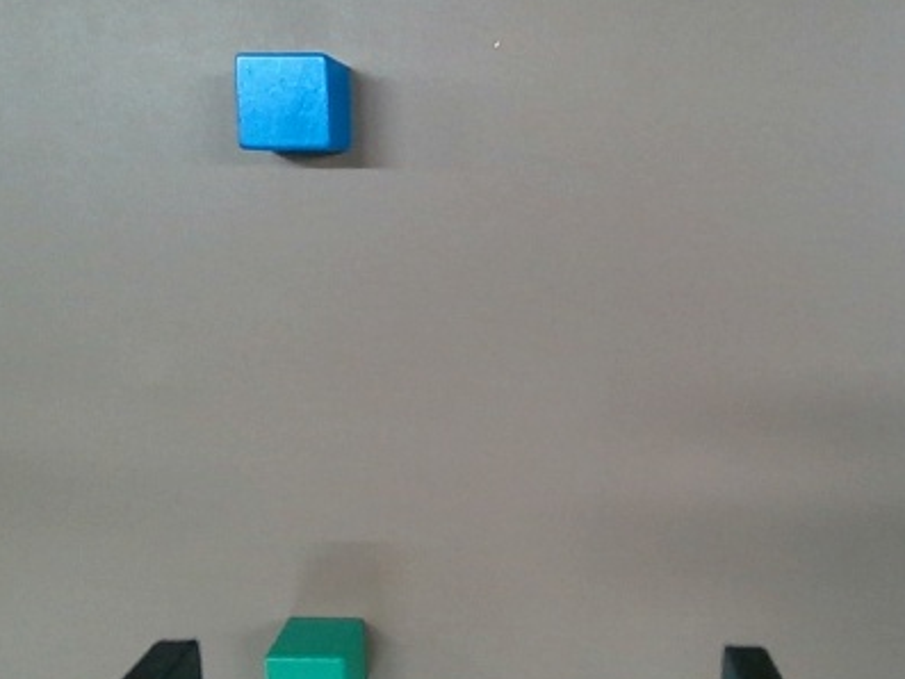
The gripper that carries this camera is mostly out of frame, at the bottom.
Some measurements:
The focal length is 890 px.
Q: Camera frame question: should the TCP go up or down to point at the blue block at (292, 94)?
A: up
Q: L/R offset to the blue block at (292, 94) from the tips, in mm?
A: left by 110mm
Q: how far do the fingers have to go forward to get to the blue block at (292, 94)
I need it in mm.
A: 317mm
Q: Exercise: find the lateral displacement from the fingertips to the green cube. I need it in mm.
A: left by 113mm
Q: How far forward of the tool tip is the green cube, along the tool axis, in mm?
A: 355mm
